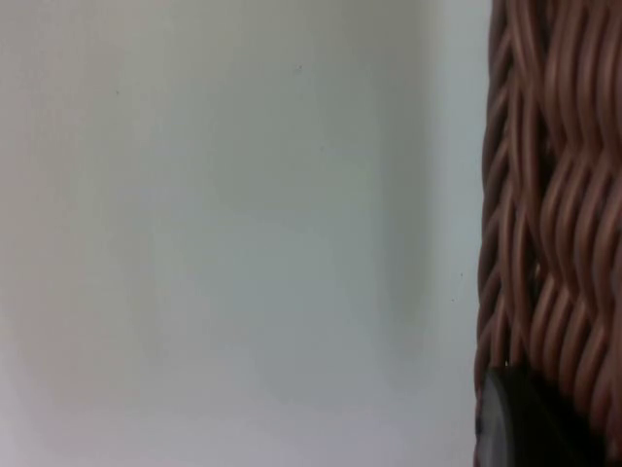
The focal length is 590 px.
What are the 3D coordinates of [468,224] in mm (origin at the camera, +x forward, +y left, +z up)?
(337, -87, 11)

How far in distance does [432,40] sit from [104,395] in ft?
0.75

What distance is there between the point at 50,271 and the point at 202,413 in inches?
3.76

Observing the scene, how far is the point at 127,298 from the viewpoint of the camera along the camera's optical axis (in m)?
0.25

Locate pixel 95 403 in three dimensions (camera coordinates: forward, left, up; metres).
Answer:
(0.256, 0.093, -0.068)

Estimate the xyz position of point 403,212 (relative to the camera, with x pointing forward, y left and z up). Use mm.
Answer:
(314, -47, 17)

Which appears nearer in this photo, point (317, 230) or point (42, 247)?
point (42, 247)

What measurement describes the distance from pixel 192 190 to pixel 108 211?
36mm

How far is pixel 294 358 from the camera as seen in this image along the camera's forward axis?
0.30 m

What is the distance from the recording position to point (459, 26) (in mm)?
310

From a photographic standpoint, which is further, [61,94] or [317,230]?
[317,230]

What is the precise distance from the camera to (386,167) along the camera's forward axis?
30.3 cm

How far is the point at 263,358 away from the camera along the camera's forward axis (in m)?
0.29

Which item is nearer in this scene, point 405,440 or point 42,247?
point 42,247

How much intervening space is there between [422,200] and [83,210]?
6.67 inches

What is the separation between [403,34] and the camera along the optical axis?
0.962 feet

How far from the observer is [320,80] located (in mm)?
278

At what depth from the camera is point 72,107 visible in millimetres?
232

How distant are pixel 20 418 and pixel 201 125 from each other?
141 mm

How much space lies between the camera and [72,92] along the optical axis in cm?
23.1

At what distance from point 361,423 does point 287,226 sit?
0.12 meters
